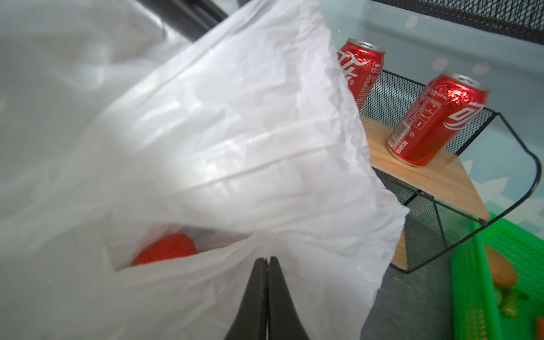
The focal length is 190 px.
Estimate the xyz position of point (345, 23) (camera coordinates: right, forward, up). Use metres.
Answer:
(0.174, 0.425, 0.291)

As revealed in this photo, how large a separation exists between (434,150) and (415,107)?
2.44 inches

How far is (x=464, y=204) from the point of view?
0.252 metres

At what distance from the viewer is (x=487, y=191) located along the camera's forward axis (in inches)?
15.61

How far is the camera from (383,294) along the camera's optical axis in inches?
12.46

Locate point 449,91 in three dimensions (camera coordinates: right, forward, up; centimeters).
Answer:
(21.9, 22.8, 8.0)

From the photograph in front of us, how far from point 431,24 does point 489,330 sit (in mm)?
446

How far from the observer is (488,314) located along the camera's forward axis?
0.236 m

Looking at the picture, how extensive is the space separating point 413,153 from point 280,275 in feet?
0.948

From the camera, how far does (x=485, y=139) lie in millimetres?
369

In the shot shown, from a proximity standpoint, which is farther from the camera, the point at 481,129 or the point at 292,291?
the point at 481,129

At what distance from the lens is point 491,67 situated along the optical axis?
0.330m

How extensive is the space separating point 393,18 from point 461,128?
0.265 meters

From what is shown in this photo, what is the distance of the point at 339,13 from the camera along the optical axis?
424 millimetres

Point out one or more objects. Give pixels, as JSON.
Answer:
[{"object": "white plastic bag", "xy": [235, 133]}, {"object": "tomato", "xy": [165, 250]}]

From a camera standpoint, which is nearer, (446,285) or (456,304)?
(456,304)

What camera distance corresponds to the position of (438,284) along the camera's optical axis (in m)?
0.351

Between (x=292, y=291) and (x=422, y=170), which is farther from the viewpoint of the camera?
(x=422, y=170)
